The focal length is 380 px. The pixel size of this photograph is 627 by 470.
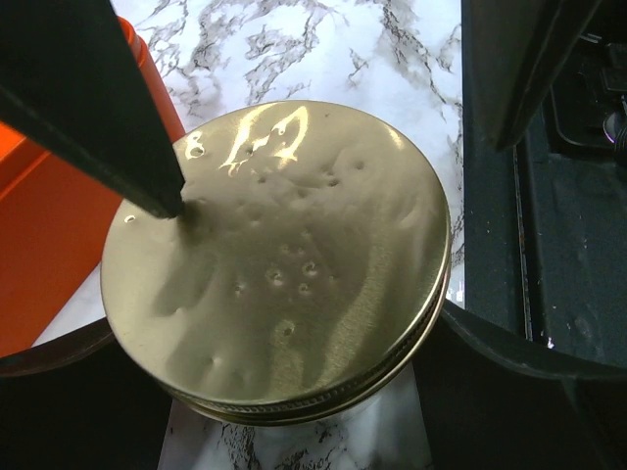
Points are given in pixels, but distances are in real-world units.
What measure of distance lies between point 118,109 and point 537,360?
3.62 inches

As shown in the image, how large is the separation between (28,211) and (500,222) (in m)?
0.188

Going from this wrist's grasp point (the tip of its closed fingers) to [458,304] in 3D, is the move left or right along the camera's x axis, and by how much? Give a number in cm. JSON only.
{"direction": "right", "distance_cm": 6.3}

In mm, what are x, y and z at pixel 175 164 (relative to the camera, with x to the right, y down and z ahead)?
(-33, -18, 91)

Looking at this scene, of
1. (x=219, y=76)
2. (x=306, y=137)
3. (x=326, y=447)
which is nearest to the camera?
(x=306, y=137)

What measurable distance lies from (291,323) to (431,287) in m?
0.029

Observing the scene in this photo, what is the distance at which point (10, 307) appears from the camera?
13.5 centimetres

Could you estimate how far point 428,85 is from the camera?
0.702ft

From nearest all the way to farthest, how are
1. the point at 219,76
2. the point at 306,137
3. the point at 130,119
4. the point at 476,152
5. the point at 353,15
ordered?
the point at 130,119
the point at 306,137
the point at 476,152
the point at 219,76
the point at 353,15

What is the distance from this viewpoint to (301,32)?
0.801ft

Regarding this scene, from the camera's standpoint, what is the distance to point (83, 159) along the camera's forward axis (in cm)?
6.5

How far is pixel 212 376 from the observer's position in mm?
73

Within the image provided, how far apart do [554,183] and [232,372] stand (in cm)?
17.5

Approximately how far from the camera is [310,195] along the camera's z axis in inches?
3.45

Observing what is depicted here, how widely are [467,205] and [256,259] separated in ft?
0.425

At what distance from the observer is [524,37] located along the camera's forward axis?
6.0cm

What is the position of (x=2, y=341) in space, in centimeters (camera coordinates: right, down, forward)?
(-11.3, 3.7, 13.7)

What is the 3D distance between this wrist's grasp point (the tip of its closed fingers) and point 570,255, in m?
0.115

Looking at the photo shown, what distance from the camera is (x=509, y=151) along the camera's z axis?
19.7 cm

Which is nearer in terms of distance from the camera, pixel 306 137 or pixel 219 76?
pixel 306 137

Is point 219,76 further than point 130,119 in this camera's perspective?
Yes

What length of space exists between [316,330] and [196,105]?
0.181 m

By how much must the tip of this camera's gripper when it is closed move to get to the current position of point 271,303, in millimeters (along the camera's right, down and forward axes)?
(-3, -6, -72)

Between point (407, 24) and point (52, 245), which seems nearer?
point (52, 245)

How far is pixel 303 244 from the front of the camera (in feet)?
0.271

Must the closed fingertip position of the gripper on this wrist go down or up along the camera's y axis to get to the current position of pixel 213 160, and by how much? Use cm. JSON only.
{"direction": "up", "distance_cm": 3.9}

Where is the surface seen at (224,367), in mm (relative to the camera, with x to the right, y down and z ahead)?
(-17, 24, 73)
